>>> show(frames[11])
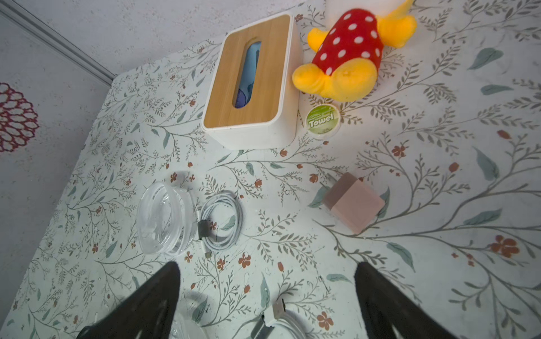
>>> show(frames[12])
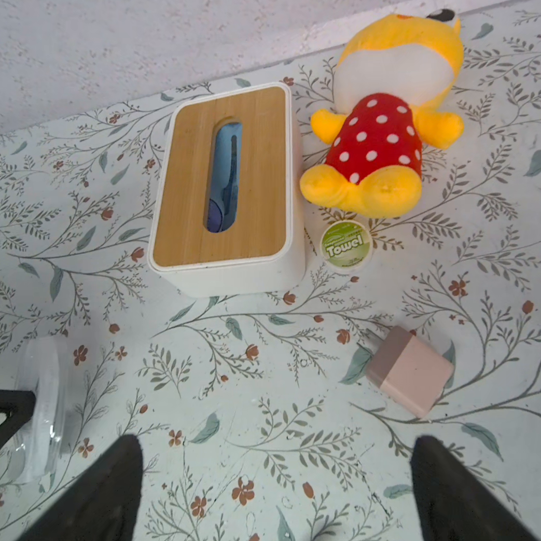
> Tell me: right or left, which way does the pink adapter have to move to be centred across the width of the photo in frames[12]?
left
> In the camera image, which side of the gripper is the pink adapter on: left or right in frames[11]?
right
